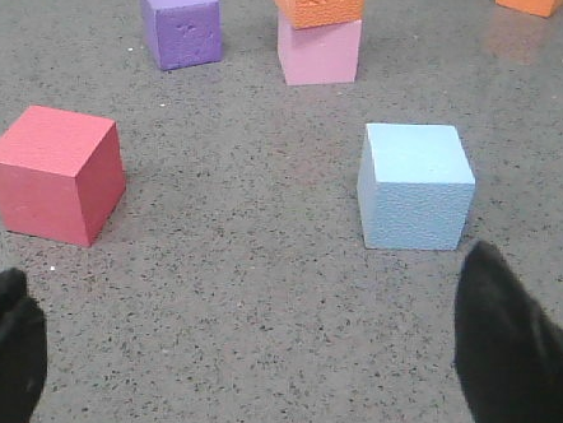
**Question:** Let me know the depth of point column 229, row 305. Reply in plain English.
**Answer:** From where the picture was taken, point column 229, row 305 is about 374 mm away.

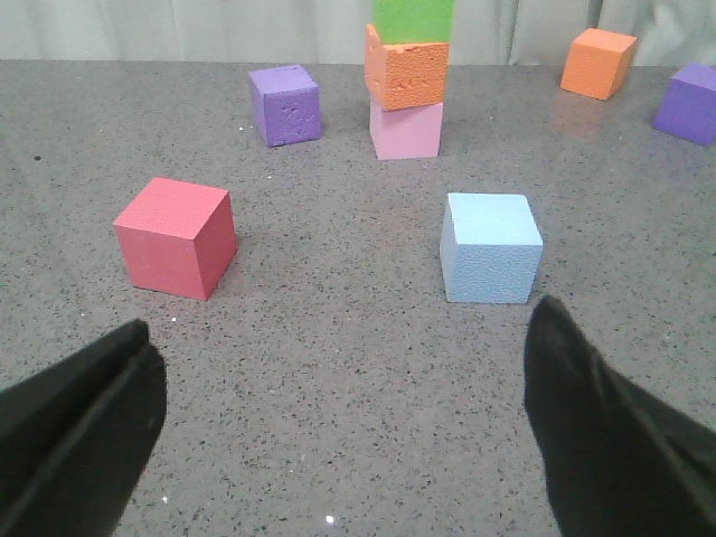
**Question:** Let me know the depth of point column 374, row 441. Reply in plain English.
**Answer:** From where the picture was taken, point column 374, row 441 is about 324 mm away.

